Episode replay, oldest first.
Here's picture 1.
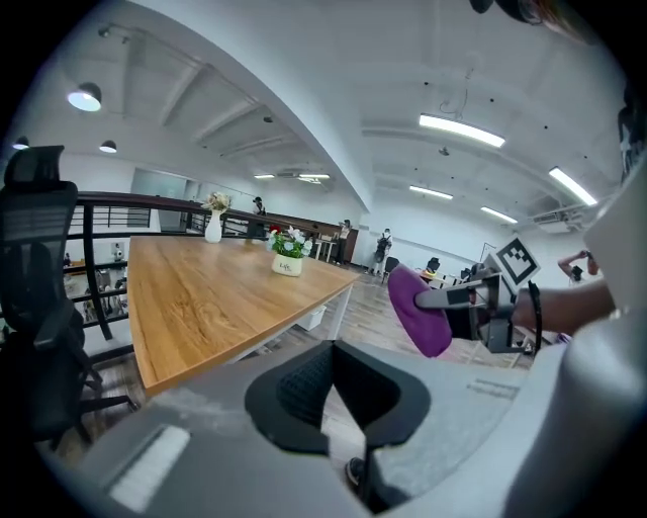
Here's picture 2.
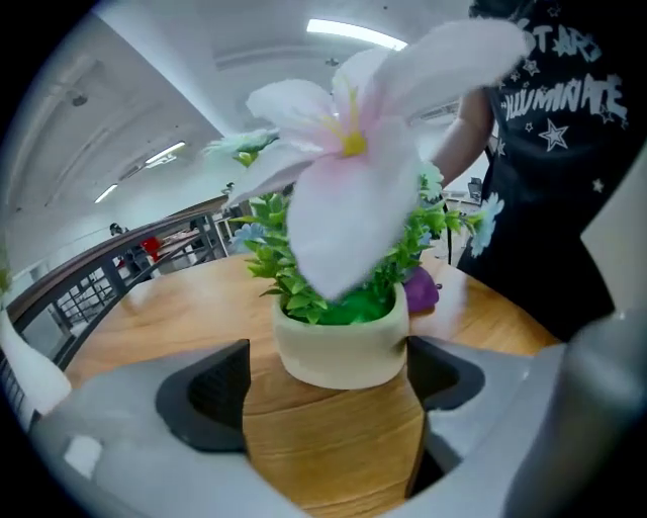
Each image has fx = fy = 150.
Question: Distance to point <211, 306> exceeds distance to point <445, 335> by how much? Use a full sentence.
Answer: Relative to the camera, point <211, 306> is deeper than point <445, 335> by 0.09 m.

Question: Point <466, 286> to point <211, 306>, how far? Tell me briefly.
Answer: distance from point <466, 286> to point <211, 306> is roughly 0.44 m

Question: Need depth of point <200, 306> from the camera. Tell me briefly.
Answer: Measured from the camera, point <200, 306> is 0.23 m away.

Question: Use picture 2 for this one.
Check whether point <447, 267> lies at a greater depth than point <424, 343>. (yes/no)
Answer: yes

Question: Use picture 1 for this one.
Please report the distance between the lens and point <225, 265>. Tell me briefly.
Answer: The distance between the lens and point <225, 265> is 0.53 m.

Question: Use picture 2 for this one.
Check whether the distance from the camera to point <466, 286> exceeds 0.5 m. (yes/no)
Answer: no

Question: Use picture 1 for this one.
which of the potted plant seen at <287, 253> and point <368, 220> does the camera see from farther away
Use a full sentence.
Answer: Between point <368, 220> and the potted plant seen at <287, 253>, the one that lies farther from the camera is point <368, 220>.

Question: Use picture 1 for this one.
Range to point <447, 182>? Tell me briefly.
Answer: Point <447, 182> sits 3.51 m from the camera.

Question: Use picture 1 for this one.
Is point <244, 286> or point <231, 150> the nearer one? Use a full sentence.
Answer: From the camera's viewpoint, the closer of point <244, 286> and point <231, 150> is point <244, 286>.

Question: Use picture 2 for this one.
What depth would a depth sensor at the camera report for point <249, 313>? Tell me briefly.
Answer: Point <249, 313> lies at roughly 0.21 m from the camera.

